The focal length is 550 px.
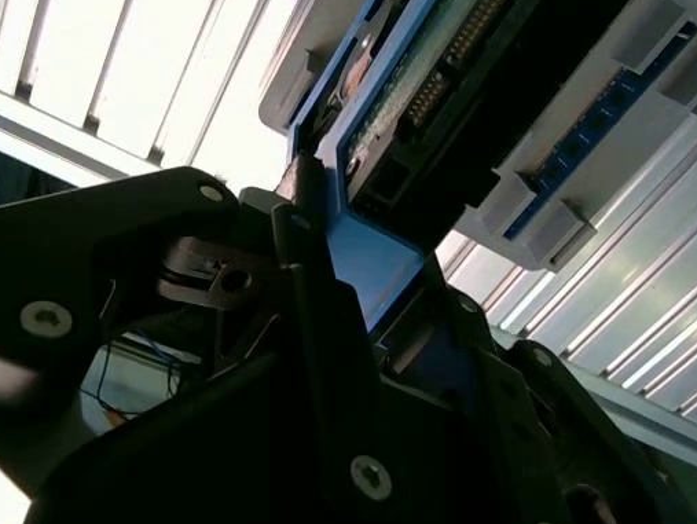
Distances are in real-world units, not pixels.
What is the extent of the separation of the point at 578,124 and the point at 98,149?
0.897 feet

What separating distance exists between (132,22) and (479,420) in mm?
274

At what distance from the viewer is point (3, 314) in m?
0.07

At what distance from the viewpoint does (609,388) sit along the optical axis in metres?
0.43

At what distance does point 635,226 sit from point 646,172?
37mm

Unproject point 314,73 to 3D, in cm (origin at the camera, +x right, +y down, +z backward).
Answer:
(-1.8, -9.8, -28.1)

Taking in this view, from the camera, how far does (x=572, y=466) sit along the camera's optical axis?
0.350ft

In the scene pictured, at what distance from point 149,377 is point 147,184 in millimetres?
1315

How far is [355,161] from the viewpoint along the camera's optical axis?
14.2 cm

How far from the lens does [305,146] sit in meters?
0.22

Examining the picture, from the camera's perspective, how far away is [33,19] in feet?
0.89

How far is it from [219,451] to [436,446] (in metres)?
0.04

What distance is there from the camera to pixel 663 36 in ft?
0.87

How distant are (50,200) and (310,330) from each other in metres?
0.05

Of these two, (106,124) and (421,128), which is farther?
(106,124)

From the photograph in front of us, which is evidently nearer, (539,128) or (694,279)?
(539,128)

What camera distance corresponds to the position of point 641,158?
32.0 cm

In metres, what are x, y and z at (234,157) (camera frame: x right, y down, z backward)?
(-0.068, -0.062, -0.319)

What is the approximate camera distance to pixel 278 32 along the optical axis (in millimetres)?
282

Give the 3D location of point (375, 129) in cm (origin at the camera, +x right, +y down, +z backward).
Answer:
(0.7, -3.4, -13.9)

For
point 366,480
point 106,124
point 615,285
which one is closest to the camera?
point 366,480

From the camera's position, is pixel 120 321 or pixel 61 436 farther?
pixel 120 321

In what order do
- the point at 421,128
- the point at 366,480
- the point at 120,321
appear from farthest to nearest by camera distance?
the point at 421,128
the point at 120,321
the point at 366,480
